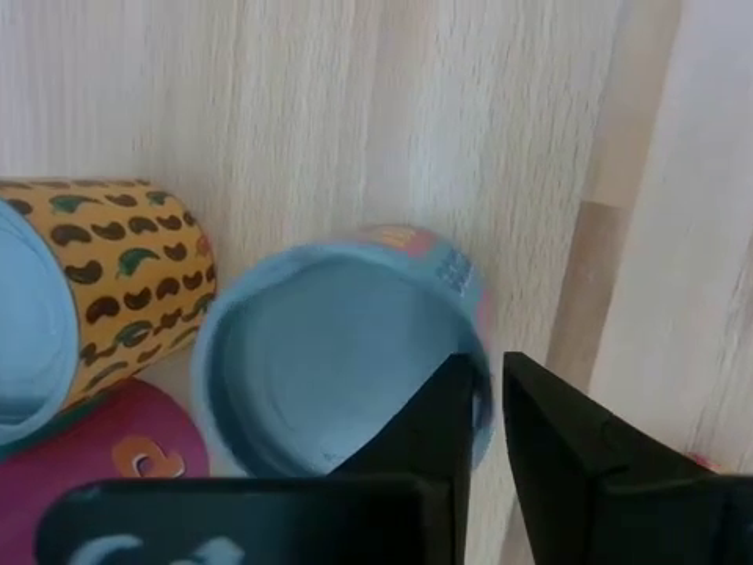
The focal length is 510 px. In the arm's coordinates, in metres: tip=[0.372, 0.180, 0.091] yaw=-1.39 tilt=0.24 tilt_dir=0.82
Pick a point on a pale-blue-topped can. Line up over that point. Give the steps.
Pale-blue-topped can: pixel (331, 369)
Where the gripper would land: (493, 323)
Error right in the image ≈ -0.037 m
Error up in the image ≈ -0.002 m
Image right, in the arm's axes = (cos(yaw), sin(yaw)) = (cos(-1.39), sin(-1.39)) = (0.180, -0.984)
Image up, in the arm's axes = (-sin(yaw), cos(yaw)) = (0.984, 0.180)
Move = error right × image right + error up × image up = -0.037 × (0.180, -0.984) + (-0.002) × (0.984, 0.180) = (-0.009, 0.036) m
Target = tip + move = (0.372, 0.180) + (-0.009, 0.036) = (0.363, 0.216) m
Distance to move = √((-0.009)² + 0.036²) = 0.037 m
Lined up before the move (within 0.02 m)? 0.037 ≥ 0.02, so no
